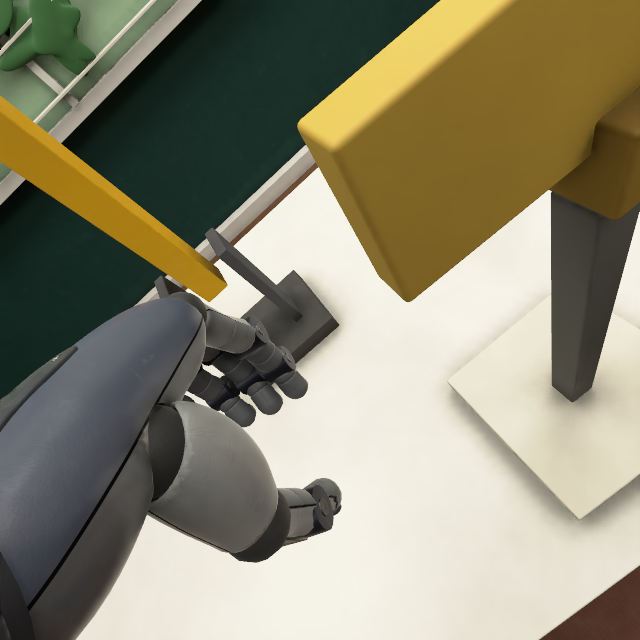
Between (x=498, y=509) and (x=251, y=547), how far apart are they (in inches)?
15.30

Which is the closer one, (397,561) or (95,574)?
(95,574)

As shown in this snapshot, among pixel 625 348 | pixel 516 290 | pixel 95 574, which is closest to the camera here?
pixel 95 574

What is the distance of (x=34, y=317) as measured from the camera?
2.06 meters

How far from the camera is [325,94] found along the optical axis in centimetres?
205.9

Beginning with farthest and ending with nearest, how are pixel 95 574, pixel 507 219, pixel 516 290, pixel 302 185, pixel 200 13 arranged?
pixel 200 13 → pixel 302 185 → pixel 516 290 → pixel 507 219 → pixel 95 574

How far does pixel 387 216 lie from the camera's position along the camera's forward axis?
105mm

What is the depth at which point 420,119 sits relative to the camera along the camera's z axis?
9.1 cm

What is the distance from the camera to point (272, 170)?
218.5cm

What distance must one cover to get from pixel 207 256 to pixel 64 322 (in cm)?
87.9

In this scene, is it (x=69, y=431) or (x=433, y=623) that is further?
(x=433, y=623)

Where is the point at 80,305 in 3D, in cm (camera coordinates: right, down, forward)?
(-134.4, -8.1, 214.1)

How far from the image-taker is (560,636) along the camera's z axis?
0.90m

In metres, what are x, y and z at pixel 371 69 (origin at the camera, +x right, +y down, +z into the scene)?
(0.012, -0.061, 0.092)

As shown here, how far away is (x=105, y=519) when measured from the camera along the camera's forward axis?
0.07m

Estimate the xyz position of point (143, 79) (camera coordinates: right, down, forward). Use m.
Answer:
(-0.761, -1.037, 1.644)

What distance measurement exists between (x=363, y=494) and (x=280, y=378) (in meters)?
0.35

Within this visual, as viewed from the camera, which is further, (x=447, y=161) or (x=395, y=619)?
(x=395, y=619)

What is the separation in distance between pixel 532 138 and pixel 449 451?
16.18 inches

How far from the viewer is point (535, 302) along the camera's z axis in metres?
0.48

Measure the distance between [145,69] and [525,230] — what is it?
1.77 metres

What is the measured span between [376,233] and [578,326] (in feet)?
0.70

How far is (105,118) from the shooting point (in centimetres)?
166.6
